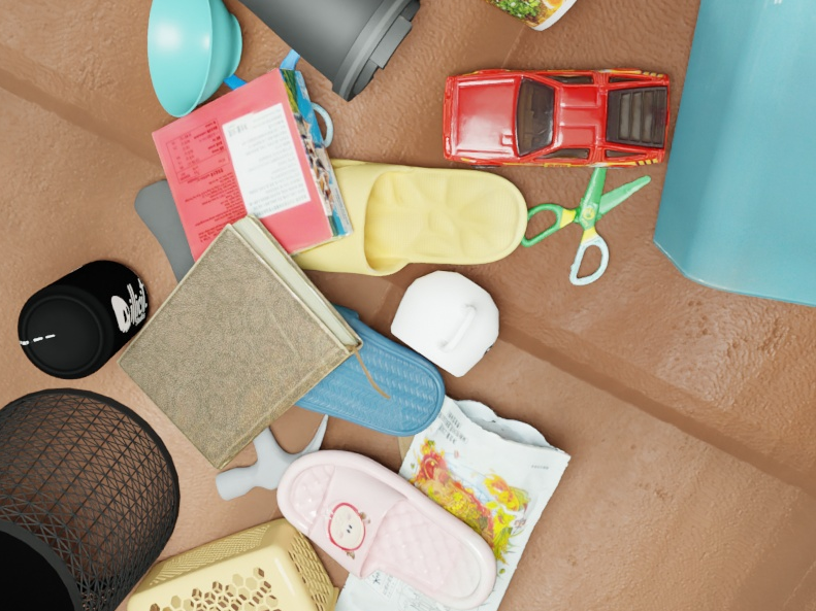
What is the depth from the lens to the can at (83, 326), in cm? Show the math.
Edges: (25, 354), (145, 286)
Real size across the view ≈ 12.1 cm
Size in pixels = √((145 − 25)² + (354 − 286)²) = 138 px
Focal length ≈ 950 px
Distance from the camera = focal length × real size / size in pixels = 950 × 12.1 / 138 = 83.3 cm
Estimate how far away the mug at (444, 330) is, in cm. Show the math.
Edges: (406, 289), (490, 348)
Real size across the view ≈ 8.9 cm
Size in pixels = √((490 − 406)² + (348 − 289)²) = 103 px
Distance from the camera = focal length × real size / size in pixels = 950 × 8.9 / 103 = 82.1 cm
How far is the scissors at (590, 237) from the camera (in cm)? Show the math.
Edges: (637, 178), (583, 286)
Real size across the view ≈ 10.8 cm
Size in pixels = √((637 − 583)² + (286 − 178)²) = 121 px
Distance from the camera = focal length × real size / size in pixels = 950 × 10.8 / 121 = 84.8 cm
